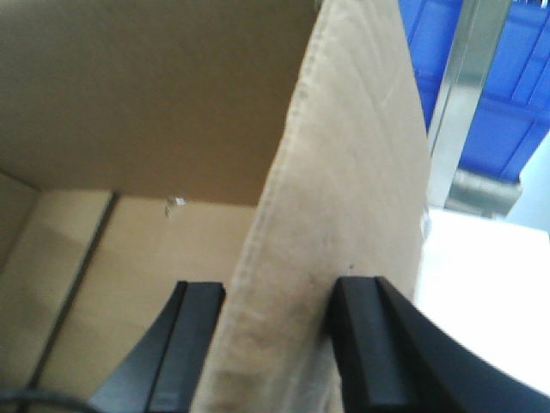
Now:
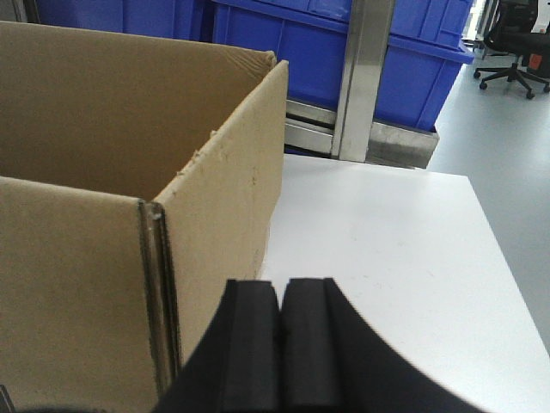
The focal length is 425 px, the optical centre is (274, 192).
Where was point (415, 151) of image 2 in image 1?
[498, 199]
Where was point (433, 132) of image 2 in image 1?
[517, 182]
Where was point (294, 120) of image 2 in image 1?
hidden
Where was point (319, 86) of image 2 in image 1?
hidden
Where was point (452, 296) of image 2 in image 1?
[512, 366]
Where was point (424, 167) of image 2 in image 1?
[505, 215]
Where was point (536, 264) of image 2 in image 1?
out of view
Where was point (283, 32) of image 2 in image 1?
hidden
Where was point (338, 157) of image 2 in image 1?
hidden
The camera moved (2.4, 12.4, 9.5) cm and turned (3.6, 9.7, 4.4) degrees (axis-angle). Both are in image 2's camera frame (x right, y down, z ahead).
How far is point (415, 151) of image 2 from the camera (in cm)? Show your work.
Match in image 1: (498, 199)
Lens distortion: small
Corrected for the turn = (498, 199) rotated by (-3.6, -9.7, -4.4) degrees = (414, 211)
Parallax in y = 211 - 151 = 60 px
Pixels from centre = 211 - 192 = 19 px
Depth = (focal length · move down - pixels from centre · move ahead) / parallax = (425 · 12.4 - 19 · 9.5) / 60 = (5270 - 180.5) / 60 = 5089.5 / 60 = 84.8 cm
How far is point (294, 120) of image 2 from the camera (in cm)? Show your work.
Match in image 1: hidden, so can't triangulate
Estimated depth ≈ 82.5 cm
